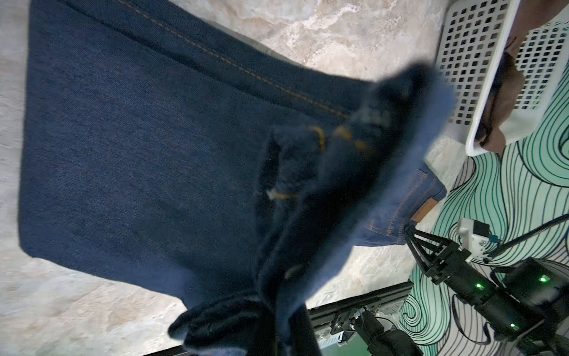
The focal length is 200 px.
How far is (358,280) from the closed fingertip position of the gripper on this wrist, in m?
0.499

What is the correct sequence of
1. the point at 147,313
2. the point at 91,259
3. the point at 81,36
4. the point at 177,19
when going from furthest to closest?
the point at 147,313 > the point at 91,259 > the point at 177,19 > the point at 81,36

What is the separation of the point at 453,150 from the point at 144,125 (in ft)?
2.242

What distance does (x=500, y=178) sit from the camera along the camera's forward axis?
0.593 meters

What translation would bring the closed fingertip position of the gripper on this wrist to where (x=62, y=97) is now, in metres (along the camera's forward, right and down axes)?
(0.051, -0.161, -0.108)

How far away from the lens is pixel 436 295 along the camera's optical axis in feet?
2.216

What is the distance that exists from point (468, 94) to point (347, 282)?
1.391ft

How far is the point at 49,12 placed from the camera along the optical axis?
136 mm

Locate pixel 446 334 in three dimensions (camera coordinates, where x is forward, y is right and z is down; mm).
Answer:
(649, 541, 468)

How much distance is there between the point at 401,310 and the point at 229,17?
963 mm

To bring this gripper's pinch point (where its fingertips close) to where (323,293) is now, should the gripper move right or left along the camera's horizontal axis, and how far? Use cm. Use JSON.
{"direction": "right", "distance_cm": 9.7}

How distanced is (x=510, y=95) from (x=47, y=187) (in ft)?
1.980

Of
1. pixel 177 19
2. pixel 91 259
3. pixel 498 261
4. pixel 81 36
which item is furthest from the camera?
pixel 498 261

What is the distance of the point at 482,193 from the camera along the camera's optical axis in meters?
0.621

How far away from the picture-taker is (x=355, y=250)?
18.10 inches

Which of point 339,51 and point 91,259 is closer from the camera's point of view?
point 91,259

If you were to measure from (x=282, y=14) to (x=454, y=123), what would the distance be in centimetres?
34.0

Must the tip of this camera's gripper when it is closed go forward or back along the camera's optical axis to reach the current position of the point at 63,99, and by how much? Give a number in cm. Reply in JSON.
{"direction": "forward", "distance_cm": 5.2}

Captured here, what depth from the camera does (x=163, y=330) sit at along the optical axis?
11.26 inches

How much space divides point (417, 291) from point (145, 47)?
94.5cm

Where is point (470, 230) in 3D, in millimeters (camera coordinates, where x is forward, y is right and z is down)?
(406, 387, 94)

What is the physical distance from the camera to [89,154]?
15.9 cm

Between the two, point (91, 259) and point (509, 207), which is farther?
point (509, 207)

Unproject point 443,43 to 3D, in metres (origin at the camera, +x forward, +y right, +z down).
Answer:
(0.352, 0.287, -0.228)

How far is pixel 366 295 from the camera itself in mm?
562

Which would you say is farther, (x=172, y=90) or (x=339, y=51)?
(x=339, y=51)

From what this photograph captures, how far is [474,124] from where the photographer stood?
12.73 inches
